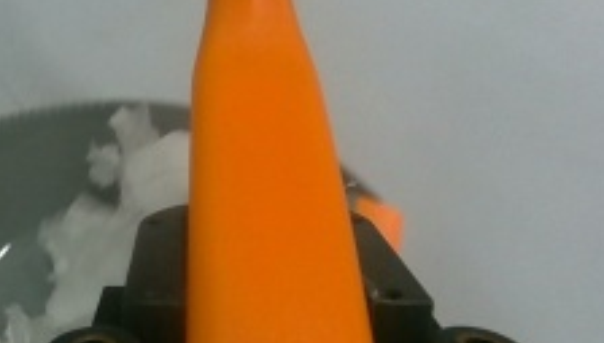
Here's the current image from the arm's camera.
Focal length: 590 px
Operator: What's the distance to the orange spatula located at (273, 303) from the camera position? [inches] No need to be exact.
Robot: 3 in or so.
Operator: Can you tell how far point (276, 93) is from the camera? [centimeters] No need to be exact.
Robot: The depth is 10 cm.
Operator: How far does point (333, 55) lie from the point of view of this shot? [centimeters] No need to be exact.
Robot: It's roughly 26 cm from the lens.
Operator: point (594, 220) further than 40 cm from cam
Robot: no
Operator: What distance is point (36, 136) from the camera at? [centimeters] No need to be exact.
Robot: The depth is 18 cm.
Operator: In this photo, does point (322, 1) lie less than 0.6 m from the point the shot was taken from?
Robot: yes
